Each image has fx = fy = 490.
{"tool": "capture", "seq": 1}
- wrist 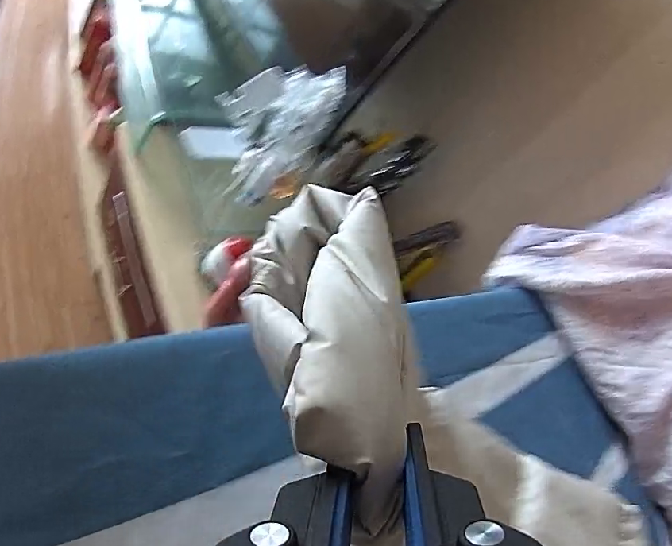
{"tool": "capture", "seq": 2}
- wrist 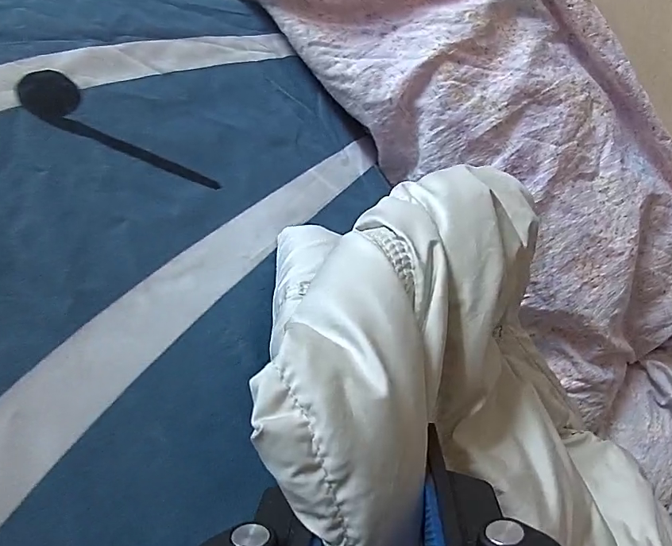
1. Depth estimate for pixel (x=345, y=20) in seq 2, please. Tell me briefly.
About 41.2 cm.
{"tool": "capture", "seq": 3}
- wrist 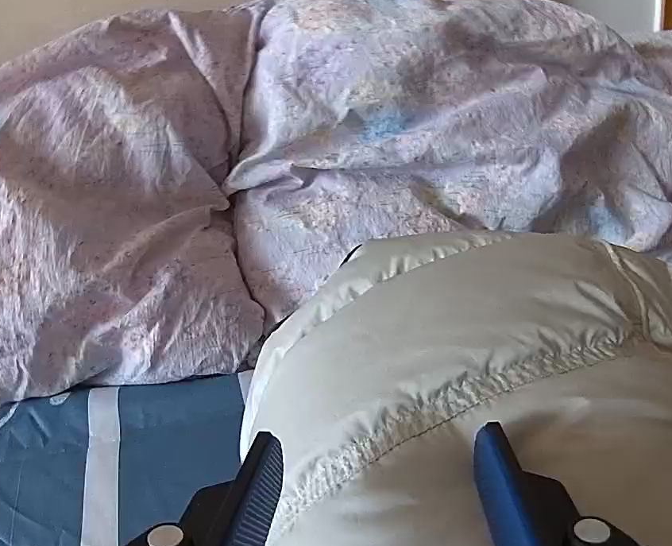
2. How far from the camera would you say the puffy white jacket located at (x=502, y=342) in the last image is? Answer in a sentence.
The camera is 13.6 cm from the puffy white jacket located at (x=502, y=342) in the last image.
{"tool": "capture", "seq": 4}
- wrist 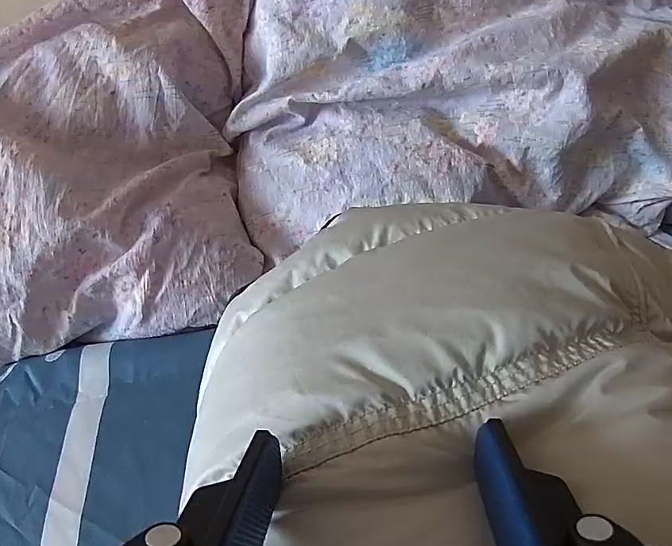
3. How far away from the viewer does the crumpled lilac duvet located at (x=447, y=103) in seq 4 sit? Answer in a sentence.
It's roughly 35.3 cm from the lens.
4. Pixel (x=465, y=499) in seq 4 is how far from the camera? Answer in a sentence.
It's roughly 11.1 cm from the lens.
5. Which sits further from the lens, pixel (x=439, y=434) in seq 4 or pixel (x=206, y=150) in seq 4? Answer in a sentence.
That would be pixel (x=206, y=150) in seq 4.
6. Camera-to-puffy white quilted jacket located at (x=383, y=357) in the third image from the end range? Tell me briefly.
Estimated at 9.9 cm.
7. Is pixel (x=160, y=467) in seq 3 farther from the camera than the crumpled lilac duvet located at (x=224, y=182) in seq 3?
Nope.
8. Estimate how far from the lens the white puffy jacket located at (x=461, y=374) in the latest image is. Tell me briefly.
12.8 cm or so.
